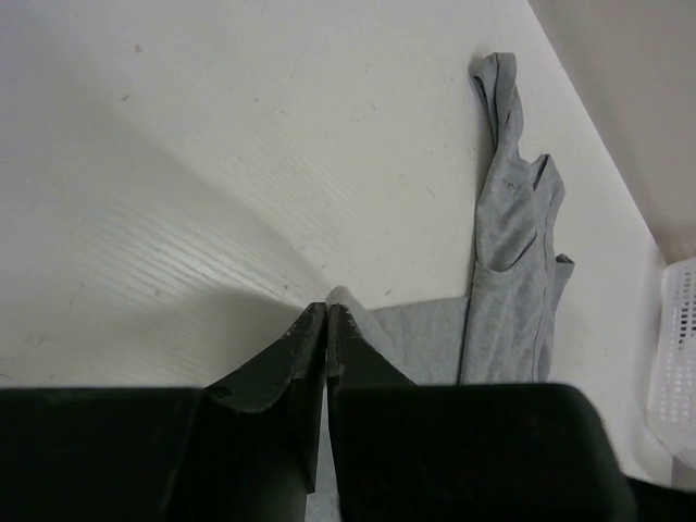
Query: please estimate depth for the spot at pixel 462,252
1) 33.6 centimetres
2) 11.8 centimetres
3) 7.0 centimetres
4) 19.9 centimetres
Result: 1)
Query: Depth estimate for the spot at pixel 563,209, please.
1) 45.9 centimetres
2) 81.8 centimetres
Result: 1)
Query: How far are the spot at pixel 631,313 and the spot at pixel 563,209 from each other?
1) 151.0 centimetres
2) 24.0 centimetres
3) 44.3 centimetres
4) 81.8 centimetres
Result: 2)
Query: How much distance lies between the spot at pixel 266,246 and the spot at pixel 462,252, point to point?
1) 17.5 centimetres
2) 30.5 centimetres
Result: 1)
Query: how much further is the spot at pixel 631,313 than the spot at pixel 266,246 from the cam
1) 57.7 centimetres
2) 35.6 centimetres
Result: 2)
